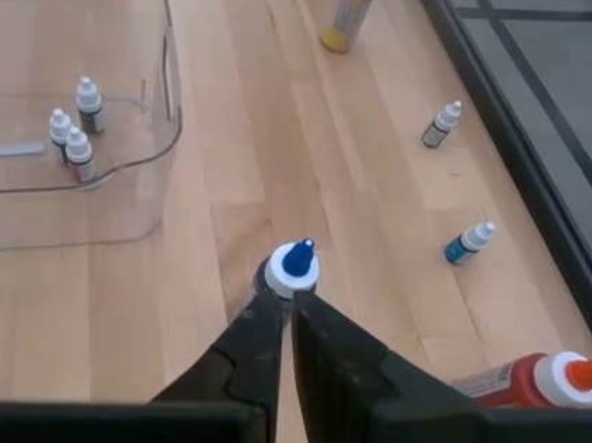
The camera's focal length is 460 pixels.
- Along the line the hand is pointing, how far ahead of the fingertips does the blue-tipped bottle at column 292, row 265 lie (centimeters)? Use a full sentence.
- The forward distance from the fingertips along the tool axis to the blue-tipped bottle at column 292, row 265 is 12.3 cm.
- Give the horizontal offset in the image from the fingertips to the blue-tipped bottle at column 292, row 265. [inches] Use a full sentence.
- The TCP must translate sideways to align with the blue-tipped bottle at column 292, row 265, by 0.6 in right.
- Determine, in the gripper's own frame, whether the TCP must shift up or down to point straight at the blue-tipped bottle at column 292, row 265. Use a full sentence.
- To aim directly at the blue-tipped bottle at column 292, row 265, the end effector must shift, in its own frame, down.
